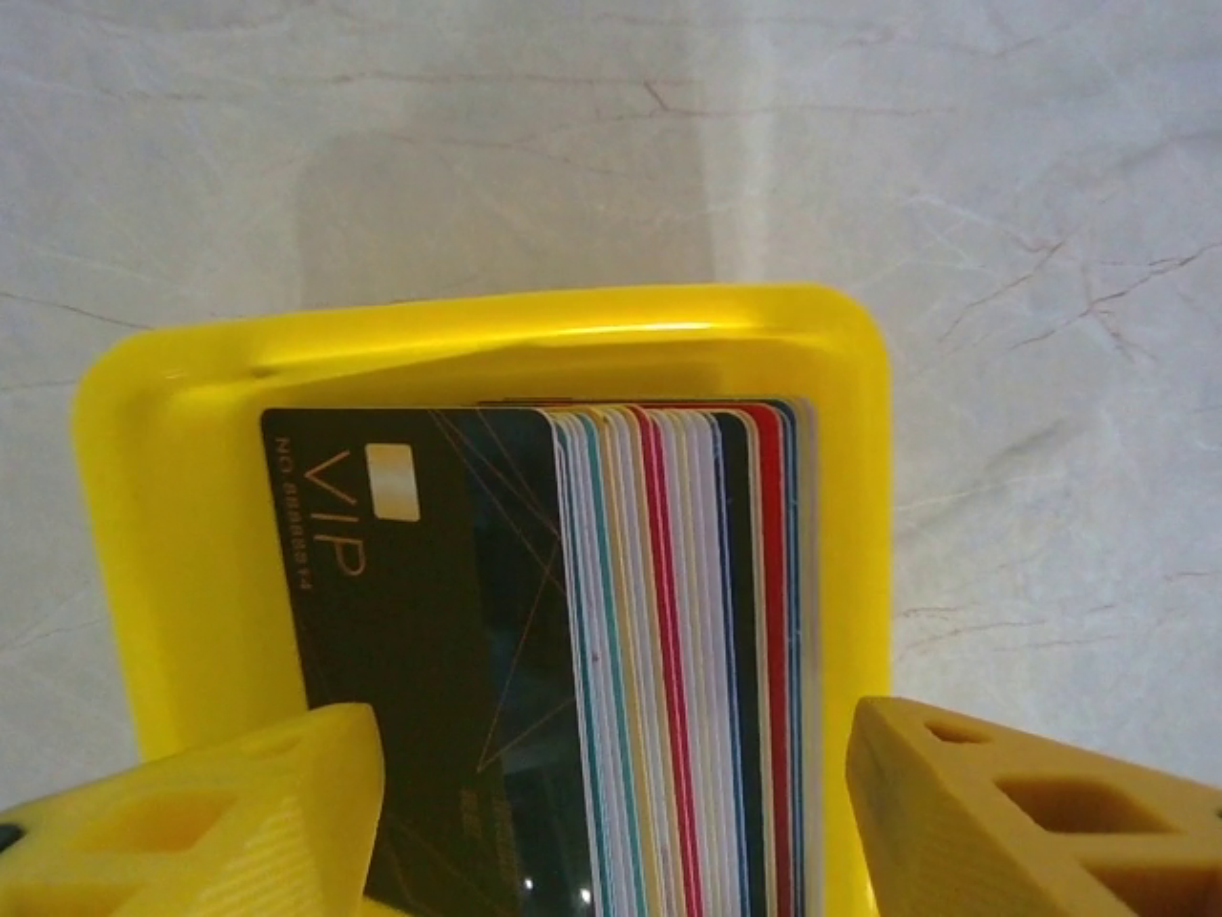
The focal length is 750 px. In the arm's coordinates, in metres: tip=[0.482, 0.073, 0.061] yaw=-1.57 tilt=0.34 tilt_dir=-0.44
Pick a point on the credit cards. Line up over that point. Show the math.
Credit cards: pixel (631, 650)
Going straight down, the gripper lands at: (611, 734)
Error right in the image: about 0.003 m
Error up in the image: about 0.012 m
Image right, in the arm's axes = (cos(yaw), sin(yaw)) = (cos(-1.57), sin(-1.57)) = (0.001, -1.000)
Image up, in the arm's axes = (-sin(yaw), cos(yaw)) = (1.000, 0.001)
Move = error right * image right + error up * image up = 0.003 * (0.001, -1.000) + 0.012 * (1.000, 0.001) = (0.012, -0.003) m
Goal = tip + move = (0.482, 0.073) + (0.012, -0.003) = (0.494, 0.070) m
Distance to move = sqrt(0.012^2 + (-0.003)^2) = 0.012 m
Lined up before moving (within 0.02 m)? 0.012 < 0.02, so yes
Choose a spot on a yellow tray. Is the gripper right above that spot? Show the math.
Yellow tray: pixel (172, 440)
Going straight down, the gripper lands at: (611, 734)
Error right in the image: about -0.063 m
Error up in the image: about 0.036 m
Image right, in the arm's axes = (cos(yaw), sin(yaw)) = (cos(-1.57), sin(-1.57)) = (0.001, -1.000)
Image up, in the arm's axes = (-sin(yaw), cos(yaw)) = (1.000, 0.001)
Move = error right * image right + error up * image up = -0.063 * (0.001, -1.000) + 0.036 * (1.000, 0.001) = (0.036, 0.063) m
Goal = tip + move = (0.482, 0.073) + (0.036, 0.063) = (0.518, 0.136) m
Distance to move = sqrt(0.036^2 + 0.063^2) = 0.073 m
Lined up (within 0.02 m)? 0.073 >= 0.02, so no
